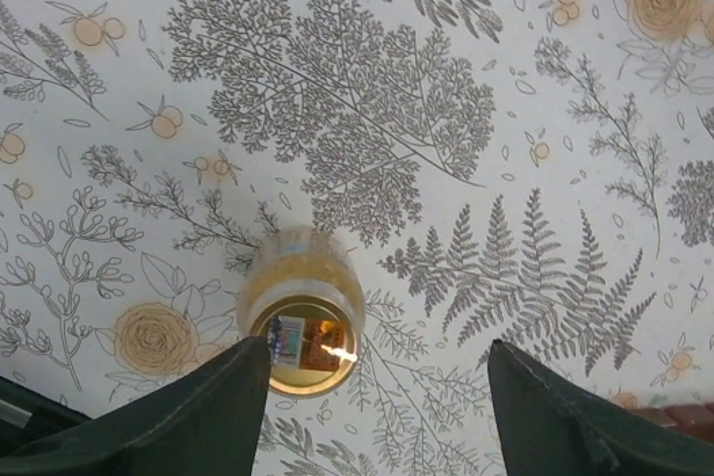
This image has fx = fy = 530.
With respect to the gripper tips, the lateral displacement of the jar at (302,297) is 2.6 cm to the left.
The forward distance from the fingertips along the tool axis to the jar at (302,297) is 2.9 cm.
